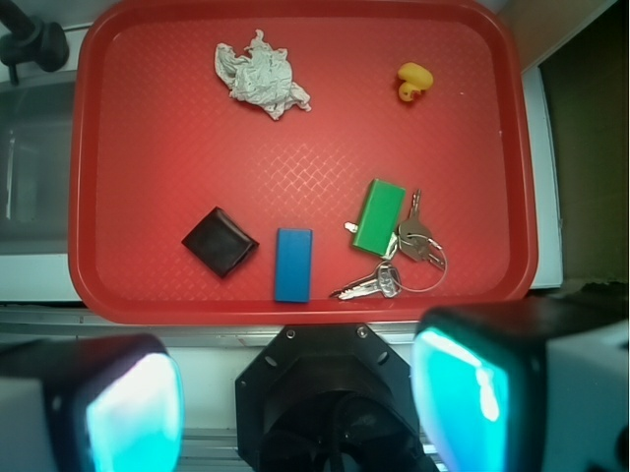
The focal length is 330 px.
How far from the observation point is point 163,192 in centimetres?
29.5

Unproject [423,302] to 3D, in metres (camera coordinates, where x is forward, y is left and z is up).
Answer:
(0.278, -0.108, -0.053)

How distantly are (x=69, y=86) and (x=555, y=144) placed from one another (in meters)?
0.493

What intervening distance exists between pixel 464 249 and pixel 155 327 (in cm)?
28.6

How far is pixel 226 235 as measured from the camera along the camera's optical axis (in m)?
0.276

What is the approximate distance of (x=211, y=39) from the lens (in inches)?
12.01

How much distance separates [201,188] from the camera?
0.295 metres

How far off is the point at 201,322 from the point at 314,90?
0.233m

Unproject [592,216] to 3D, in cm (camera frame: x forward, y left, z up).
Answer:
(26.9, -26.3, 2.2)

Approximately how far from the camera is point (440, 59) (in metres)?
0.306

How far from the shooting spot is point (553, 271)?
0.299 meters

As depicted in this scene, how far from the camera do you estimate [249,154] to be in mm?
298

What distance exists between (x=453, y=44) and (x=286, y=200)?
22.8cm

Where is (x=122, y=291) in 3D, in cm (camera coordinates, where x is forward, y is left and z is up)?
(28.7, 15.9, -4.6)

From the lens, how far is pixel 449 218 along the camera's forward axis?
11.57 inches

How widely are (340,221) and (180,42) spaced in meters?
0.233

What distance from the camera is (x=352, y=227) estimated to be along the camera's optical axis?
0.291 meters

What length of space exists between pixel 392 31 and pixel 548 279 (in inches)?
11.24
